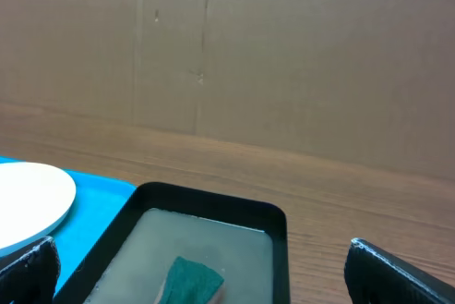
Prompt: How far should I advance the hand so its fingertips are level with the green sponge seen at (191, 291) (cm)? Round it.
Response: 13

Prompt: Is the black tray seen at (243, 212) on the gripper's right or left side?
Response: right

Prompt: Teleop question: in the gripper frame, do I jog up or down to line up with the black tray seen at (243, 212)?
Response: down

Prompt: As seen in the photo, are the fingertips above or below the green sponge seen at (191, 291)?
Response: above

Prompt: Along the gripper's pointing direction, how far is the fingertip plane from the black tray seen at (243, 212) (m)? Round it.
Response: 0.24

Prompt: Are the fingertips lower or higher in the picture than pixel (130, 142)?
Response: lower

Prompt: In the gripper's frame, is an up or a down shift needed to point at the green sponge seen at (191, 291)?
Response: down

